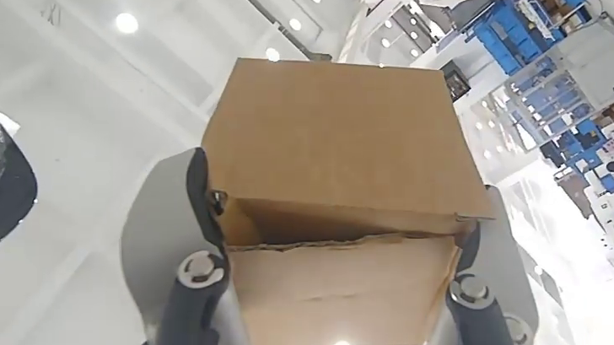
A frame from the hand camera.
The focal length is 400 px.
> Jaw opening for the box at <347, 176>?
0.070 m.
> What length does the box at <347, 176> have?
0.101 m.
